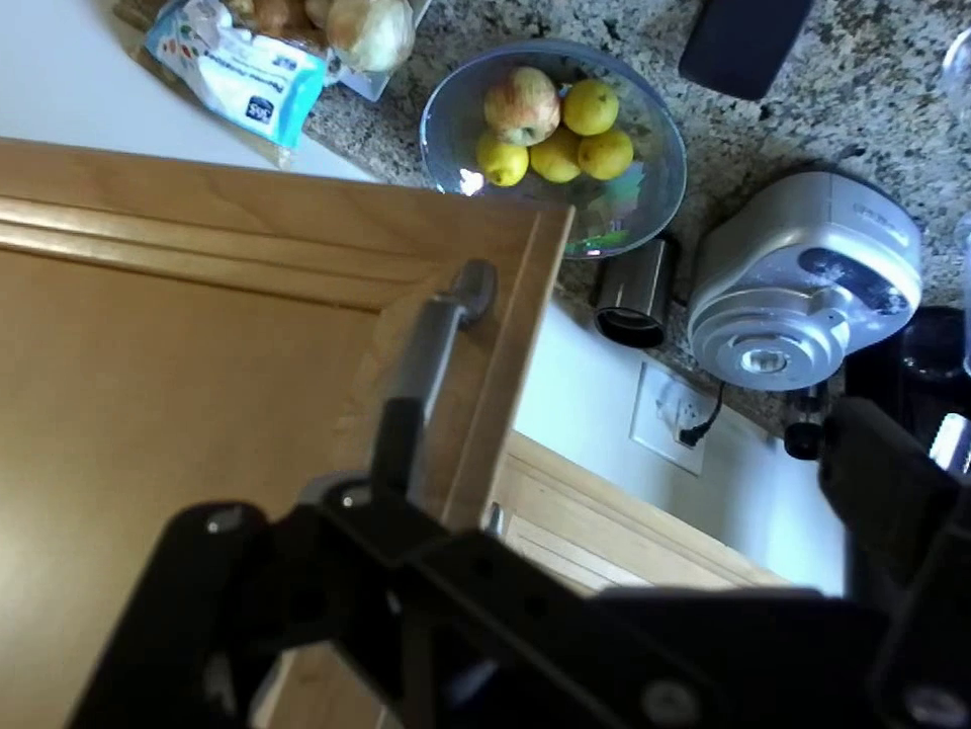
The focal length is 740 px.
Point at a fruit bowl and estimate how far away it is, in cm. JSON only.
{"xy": [626, 206], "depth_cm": 88.4}
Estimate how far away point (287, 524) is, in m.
0.116
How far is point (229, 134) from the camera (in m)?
0.839
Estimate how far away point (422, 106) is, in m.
0.940
